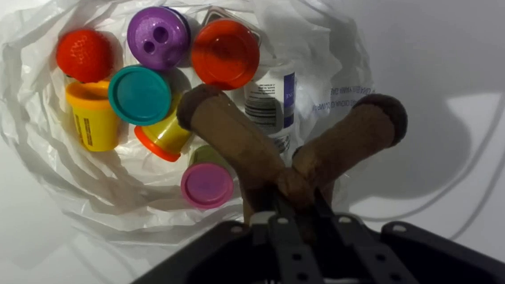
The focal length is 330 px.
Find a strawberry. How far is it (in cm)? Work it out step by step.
Position in the image: (84, 55)
Endpoints: (84, 29), (84, 82)
Apparent span = 82 − 29 = 53 px
Physical span ≈ 4.2 cm
Distance = focal length × physical span ÷ apparent span = 330 × 4.2 ÷ 53 = 26.2 cm
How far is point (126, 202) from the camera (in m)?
0.318
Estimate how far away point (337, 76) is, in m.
0.310
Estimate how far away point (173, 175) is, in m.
0.357
